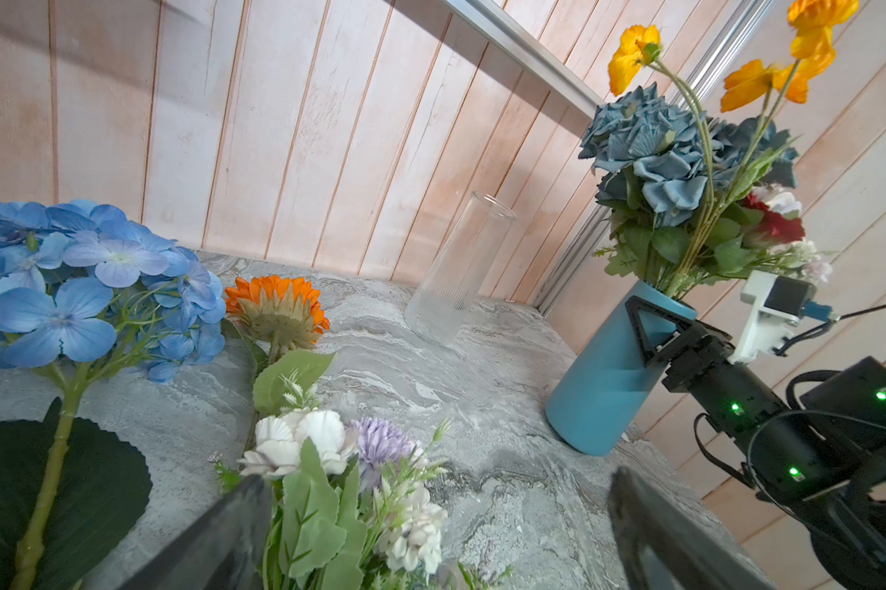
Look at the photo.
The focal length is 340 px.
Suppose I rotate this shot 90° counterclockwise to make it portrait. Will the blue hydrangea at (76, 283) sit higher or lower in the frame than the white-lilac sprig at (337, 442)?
lower
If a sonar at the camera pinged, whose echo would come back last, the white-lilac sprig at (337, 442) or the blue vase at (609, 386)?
the blue vase
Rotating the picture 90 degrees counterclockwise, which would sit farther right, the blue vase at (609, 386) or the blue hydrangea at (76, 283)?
the blue vase
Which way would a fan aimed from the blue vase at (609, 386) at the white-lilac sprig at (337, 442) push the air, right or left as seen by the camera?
left
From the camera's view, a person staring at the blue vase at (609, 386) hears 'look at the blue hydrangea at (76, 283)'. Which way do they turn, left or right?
left
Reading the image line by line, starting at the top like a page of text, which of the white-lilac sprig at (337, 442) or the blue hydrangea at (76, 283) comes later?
the white-lilac sprig
